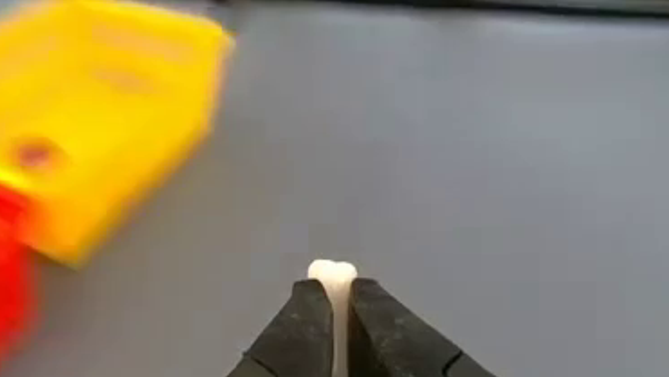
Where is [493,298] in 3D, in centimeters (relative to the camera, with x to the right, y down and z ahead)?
(6.6, 4.7, 25.7)

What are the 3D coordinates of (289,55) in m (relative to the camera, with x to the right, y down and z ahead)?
(-0.032, -0.091, 0.401)

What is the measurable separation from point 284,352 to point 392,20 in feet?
1.35

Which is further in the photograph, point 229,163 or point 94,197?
point 229,163

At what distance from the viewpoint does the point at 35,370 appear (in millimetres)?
203

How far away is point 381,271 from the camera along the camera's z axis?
26.1 centimetres

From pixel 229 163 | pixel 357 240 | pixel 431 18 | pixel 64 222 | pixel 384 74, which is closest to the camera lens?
pixel 64 222

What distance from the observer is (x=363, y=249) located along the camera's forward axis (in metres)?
0.27

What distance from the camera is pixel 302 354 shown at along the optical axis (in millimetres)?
72

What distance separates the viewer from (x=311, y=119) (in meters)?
0.34

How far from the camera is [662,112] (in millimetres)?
386

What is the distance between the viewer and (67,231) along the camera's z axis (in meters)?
0.23

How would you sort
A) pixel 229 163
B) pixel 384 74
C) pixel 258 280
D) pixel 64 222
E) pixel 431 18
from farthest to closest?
pixel 431 18 → pixel 384 74 → pixel 229 163 → pixel 258 280 → pixel 64 222

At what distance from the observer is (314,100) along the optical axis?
362 millimetres

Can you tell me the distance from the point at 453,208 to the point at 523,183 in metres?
0.05

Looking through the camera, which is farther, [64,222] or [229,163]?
[229,163]

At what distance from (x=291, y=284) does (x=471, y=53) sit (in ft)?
0.81

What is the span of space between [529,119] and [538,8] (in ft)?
0.51

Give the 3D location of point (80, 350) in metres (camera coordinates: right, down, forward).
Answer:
(-0.098, 0.063, 0.212)

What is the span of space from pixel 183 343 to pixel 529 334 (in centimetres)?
13.9

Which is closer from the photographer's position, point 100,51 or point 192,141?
point 192,141

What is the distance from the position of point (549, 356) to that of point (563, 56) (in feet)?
0.85

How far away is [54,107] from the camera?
326 mm
